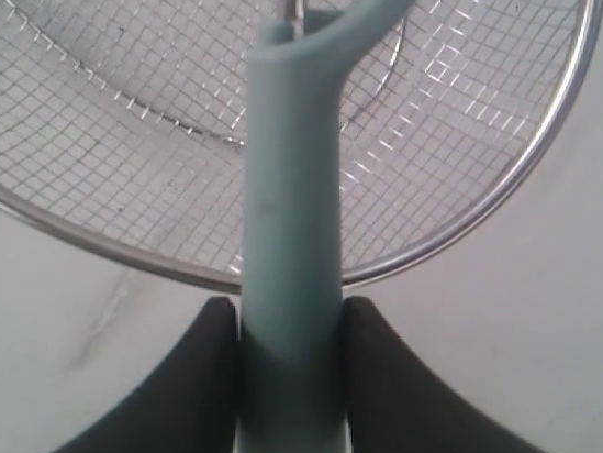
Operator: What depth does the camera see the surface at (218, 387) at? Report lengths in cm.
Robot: The camera is 9.2 cm from the surface at (218, 387).
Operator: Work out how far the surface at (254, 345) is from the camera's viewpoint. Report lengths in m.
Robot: Roughly 0.105 m from the viewpoint.
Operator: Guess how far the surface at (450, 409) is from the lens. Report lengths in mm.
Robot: Roughly 77 mm from the viewpoint.
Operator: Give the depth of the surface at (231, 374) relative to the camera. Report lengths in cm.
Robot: Depth: 10.4 cm.
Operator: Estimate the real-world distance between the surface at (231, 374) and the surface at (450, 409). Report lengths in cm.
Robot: They're about 4.4 cm apart.
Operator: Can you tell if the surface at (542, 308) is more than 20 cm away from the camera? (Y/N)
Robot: Y.
